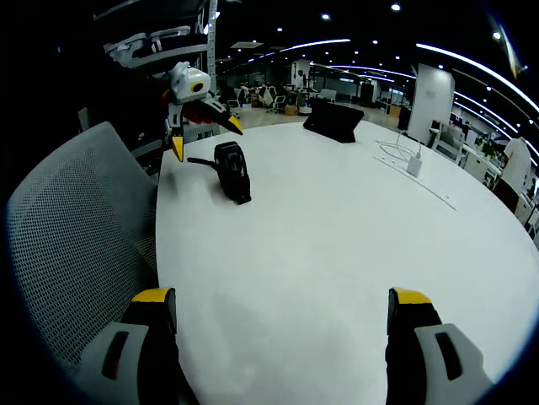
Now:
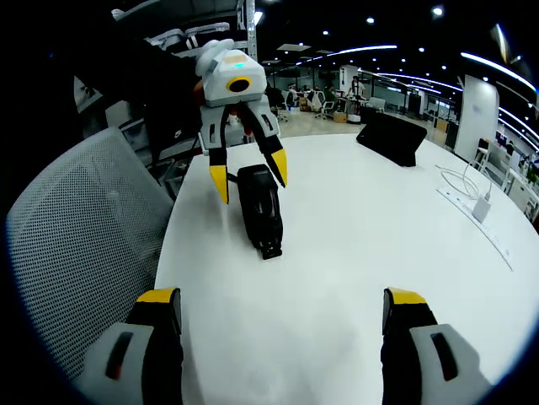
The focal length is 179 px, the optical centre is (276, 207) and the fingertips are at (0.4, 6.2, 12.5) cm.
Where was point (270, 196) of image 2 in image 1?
[240, 161]
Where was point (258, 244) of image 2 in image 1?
[234, 197]
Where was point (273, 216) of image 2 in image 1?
[242, 175]
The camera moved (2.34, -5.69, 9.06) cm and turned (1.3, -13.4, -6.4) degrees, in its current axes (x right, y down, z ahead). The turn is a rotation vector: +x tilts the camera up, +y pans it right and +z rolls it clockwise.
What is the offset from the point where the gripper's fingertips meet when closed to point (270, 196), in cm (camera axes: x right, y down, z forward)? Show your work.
In image 1: (240, 161)
Lens distortion: too large to triangulate
Depth ≈ 19.7 cm
Right of the camera = (x − centre x) × depth / focal length = (270 − 276) × 19.7 / 179 = -0.7 cm
Down from the camera = (y − centre y) × depth / focal length = (196 − 207) × 19.7 / 179 = -1.2 cm
From the fingertips = (right, down, depth) − fingertips = (-0.7, -1.2, 19.7) − (0.4, 6.2, 12.5) = (-1.1, -7.4, 7.2) cm
Would closing now pinch that exact spot? no
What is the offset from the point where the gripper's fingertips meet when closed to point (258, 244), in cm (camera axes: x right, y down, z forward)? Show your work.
In image 1: (234, 197)
Lens distortion: small
Corrected for the turn = (234, 197) rotated by (-1.3, 13.4, 6.4) degrees = (278, 199)
Disparity in y = 199 − 244 = -45 px
Pixels from centre = 199 − 207 = -8 px
Depth = (focal length × move down − pixels from centre × move ahead) / disparity = (179 × (-5.69) − (-8) × 9.06) / (-45) = (-1018.51 − (-72.48)) / (-45) = -946.03 / (-45) = 21.0 cm
Right of the camera = (x − centre x) × depth / focal length = (258 − 276) × 21.0 / 179 = -2.1 cm
Down from the camera = (y − centre y) × depth / focal length = (244 − 207) × 21.0 / 179 = 4.3 cm
From the fingertips = (right, down, depth) − fingertips = (-2.1, 4.3, 21.0) − (0.4, 6.2, 12.5) = (-2.5, -1.9, 8.5) cm
Would closing now pinch that exact spot? no
